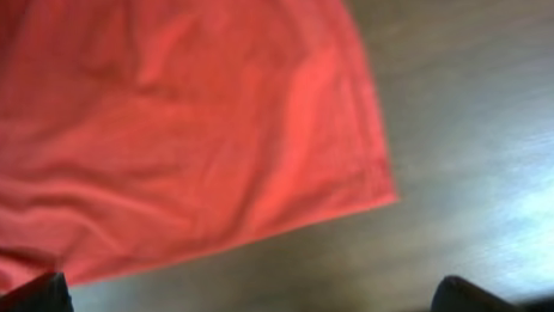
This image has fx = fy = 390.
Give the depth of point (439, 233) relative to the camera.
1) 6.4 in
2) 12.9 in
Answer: 2
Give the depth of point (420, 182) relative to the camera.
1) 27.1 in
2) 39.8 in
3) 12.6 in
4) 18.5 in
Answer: 3
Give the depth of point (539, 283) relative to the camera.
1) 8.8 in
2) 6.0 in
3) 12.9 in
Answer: 3
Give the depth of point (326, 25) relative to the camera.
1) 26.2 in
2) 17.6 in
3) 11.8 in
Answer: 3
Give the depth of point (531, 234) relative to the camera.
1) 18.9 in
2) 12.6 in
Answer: 2
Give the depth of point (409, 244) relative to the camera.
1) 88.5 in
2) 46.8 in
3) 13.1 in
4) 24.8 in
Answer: 3
